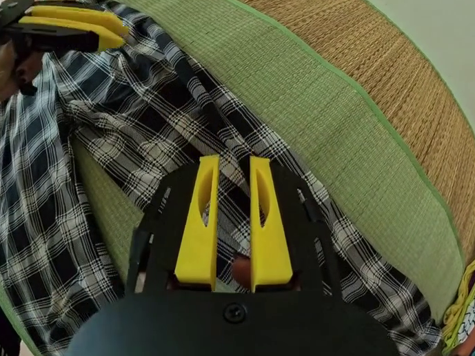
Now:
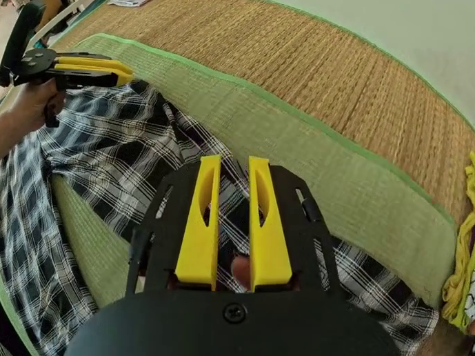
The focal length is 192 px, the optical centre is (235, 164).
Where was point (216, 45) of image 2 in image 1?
[317, 25]
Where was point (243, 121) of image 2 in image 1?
[352, 130]
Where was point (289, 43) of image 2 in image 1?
[387, 55]
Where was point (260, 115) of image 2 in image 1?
[367, 128]
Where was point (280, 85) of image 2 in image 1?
[383, 99]
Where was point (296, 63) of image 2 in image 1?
[394, 79]
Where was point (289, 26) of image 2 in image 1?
[384, 34]
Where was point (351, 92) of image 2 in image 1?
[430, 127]
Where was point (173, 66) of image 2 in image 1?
[268, 32]
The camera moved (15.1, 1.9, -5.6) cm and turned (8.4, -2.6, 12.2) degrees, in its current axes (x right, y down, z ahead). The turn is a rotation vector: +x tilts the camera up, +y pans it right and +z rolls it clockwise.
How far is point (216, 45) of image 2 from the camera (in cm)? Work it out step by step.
Same point in image 1: (317, 25)
Lens distortion: too large to triangulate
Estimated depth ≈ 36.6 cm
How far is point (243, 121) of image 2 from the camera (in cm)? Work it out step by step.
Same point in image 1: (352, 130)
Lens distortion: too large to triangulate
Estimated depth ≈ 28.9 cm
